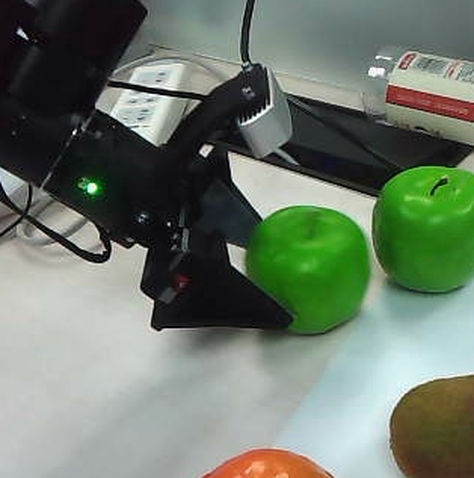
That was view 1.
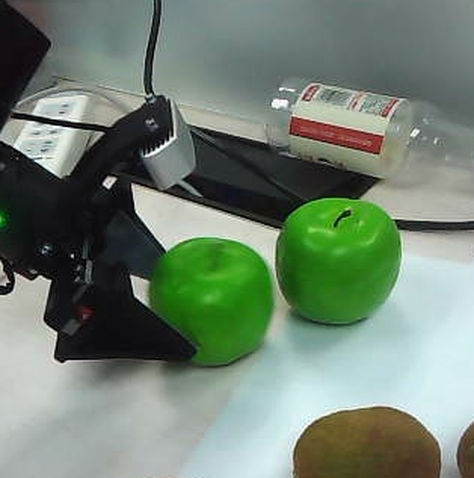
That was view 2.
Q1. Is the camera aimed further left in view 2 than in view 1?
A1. no

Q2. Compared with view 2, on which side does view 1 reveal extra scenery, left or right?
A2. left

